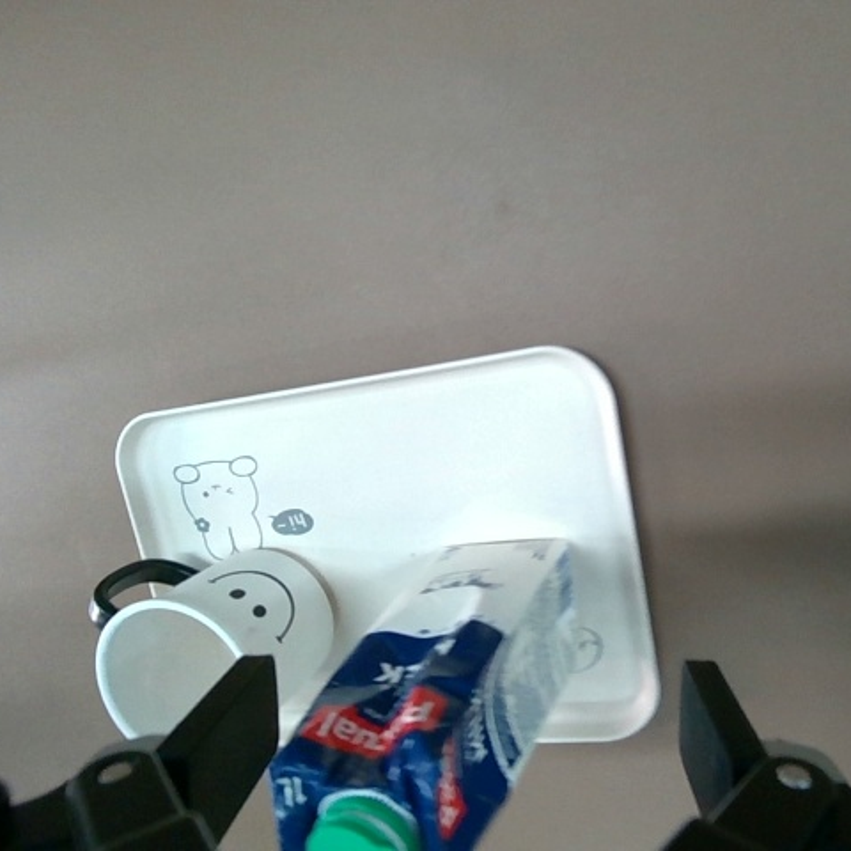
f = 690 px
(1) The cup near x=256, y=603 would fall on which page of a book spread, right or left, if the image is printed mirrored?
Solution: right
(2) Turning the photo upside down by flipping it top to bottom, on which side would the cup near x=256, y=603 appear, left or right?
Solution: left
